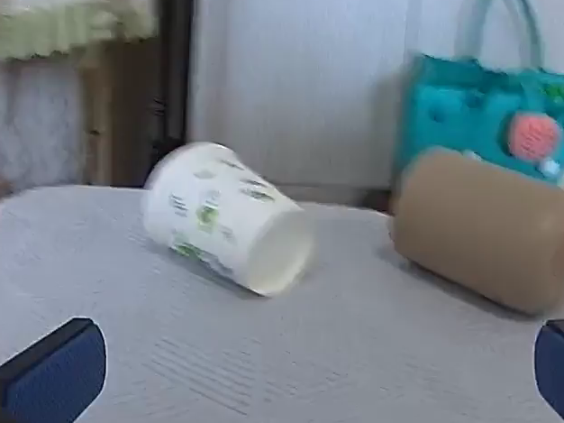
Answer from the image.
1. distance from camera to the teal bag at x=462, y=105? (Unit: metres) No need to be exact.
0.91
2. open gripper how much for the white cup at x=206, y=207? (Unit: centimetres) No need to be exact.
6
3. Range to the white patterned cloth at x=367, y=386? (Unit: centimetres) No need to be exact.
30
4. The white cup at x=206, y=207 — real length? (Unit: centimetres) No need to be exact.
10
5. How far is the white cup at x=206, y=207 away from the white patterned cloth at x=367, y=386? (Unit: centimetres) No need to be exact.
13
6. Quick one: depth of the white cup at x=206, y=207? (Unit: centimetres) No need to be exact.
37
